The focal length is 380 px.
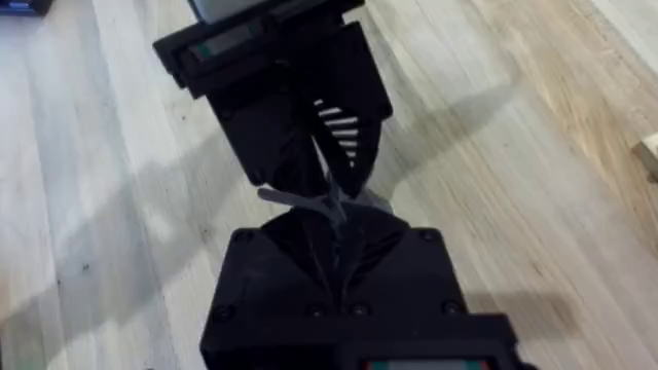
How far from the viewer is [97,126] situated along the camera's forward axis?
0.385 meters

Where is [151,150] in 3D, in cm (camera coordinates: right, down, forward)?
(-17.6, -2.8, 36.7)

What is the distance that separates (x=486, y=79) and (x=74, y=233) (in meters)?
0.404

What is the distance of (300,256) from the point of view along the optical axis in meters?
0.159

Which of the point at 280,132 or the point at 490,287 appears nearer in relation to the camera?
the point at 280,132

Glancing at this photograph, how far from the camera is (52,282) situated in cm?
33.7

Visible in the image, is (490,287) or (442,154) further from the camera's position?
(442,154)

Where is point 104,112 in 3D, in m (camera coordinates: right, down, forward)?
(-0.237, -0.069, 0.390)

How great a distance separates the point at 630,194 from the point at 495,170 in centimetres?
10.0

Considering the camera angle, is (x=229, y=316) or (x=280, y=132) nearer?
(x=229, y=316)

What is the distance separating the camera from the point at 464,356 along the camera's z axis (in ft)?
0.327

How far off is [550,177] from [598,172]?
0.037m

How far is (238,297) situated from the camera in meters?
0.138

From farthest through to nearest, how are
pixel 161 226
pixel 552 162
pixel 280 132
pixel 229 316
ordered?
pixel 161 226 → pixel 552 162 → pixel 280 132 → pixel 229 316

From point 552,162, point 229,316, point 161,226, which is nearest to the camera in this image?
point 229,316

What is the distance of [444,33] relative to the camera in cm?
35.9

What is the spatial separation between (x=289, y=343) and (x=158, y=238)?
10.49 inches

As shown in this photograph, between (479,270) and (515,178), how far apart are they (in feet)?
0.268

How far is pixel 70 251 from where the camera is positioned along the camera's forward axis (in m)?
0.345

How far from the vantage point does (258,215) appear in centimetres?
32.9

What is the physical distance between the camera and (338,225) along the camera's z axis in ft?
0.569

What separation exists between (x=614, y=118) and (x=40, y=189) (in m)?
0.527

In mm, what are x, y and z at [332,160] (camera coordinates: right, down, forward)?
(0, -11, 222)
